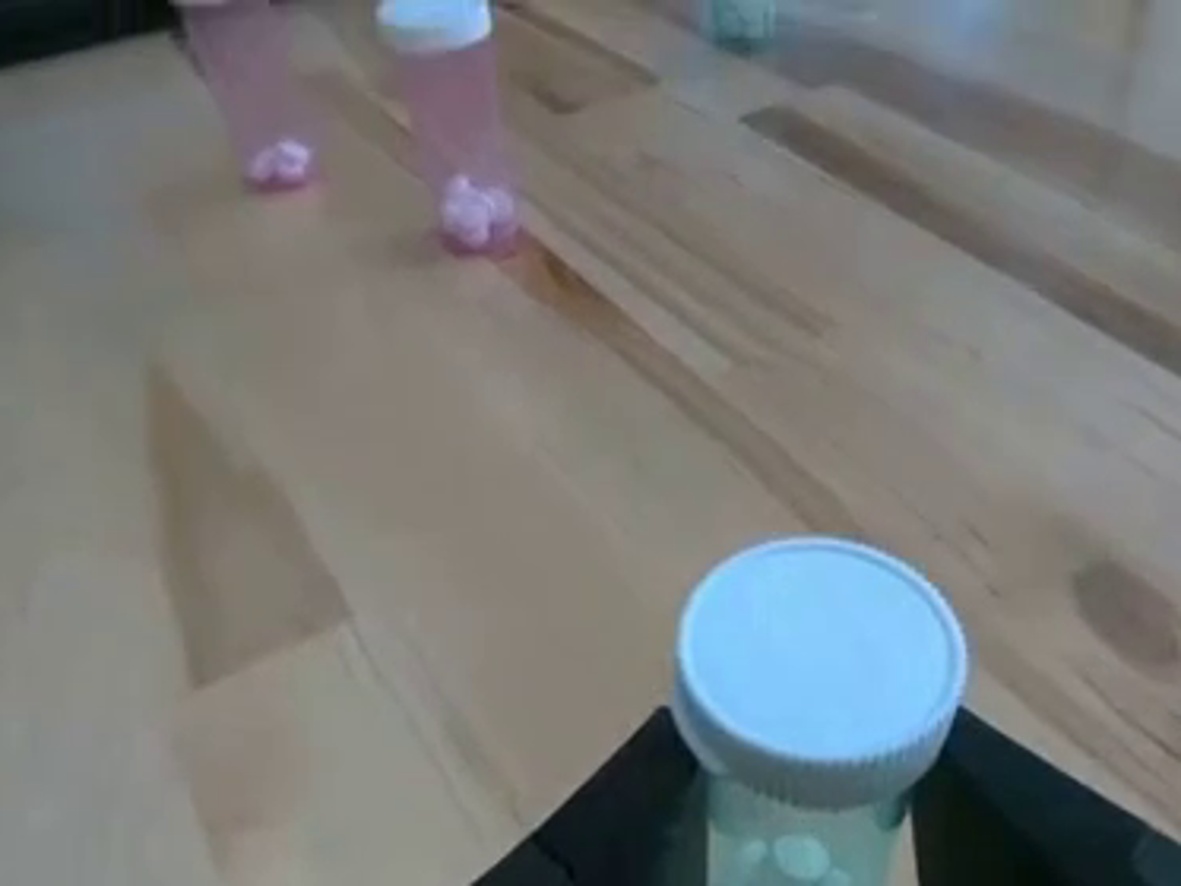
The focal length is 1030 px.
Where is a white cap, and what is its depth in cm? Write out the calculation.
Pixel: (821, 647)
Edges: (683, 626), (950, 715)
Size in the image = sqrt((950 - 683)^2 + (715 - 626)^2) = 281 px
True size ≈ 2.4 cm
Distance = focal length * true size / size in the image = 1030 * 2.4 / 281 = 8.8 cm
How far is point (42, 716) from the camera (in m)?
0.18
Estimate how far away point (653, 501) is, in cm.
21.6
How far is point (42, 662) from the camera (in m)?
0.19
